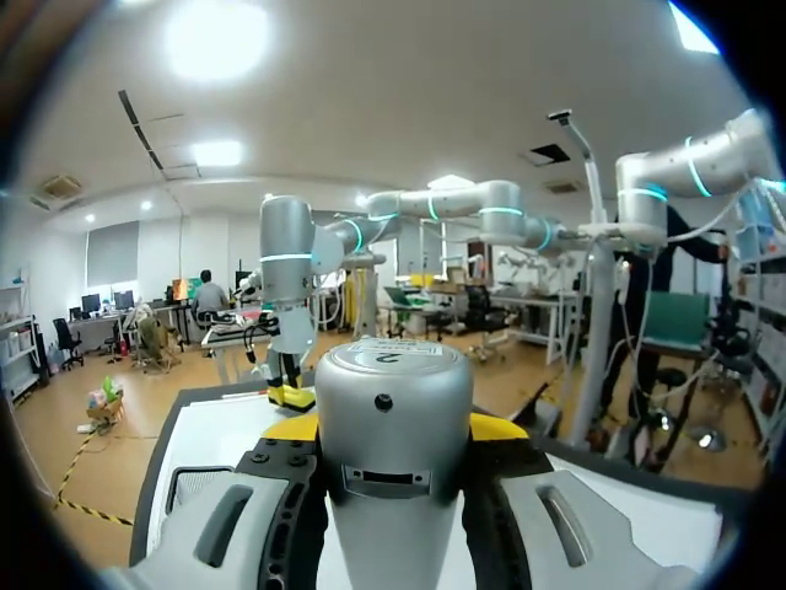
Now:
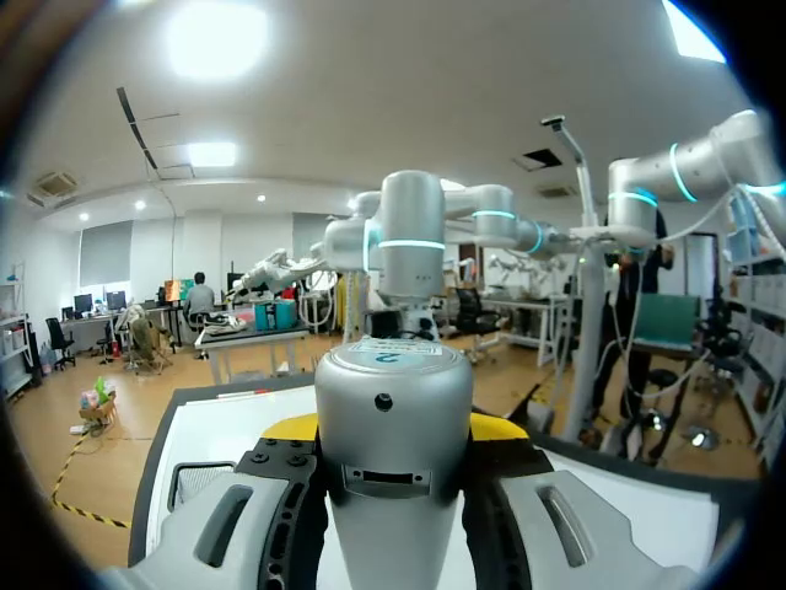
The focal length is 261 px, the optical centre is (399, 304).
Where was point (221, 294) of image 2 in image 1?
[230, 292]
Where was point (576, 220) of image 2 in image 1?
[585, 217]
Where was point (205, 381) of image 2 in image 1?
[212, 380]
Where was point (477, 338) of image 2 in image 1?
[485, 335]
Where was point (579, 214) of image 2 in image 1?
[588, 210]
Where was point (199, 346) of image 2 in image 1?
[206, 345]
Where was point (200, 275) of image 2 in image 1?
[207, 274]
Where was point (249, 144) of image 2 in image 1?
[255, 143]
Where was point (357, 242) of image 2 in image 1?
moved
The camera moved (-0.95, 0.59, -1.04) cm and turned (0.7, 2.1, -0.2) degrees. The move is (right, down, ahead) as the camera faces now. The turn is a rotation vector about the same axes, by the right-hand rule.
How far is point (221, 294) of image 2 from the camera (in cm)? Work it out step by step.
Match in image 1: (230, 292)
Lens distortion: too large to triangulate
Depth by eye ≈ 384.1 cm
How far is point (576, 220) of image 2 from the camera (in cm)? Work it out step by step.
Match in image 1: (585, 217)
Lens distortion: too large to triangulate
Depth by eye ≈ 368.2 cm
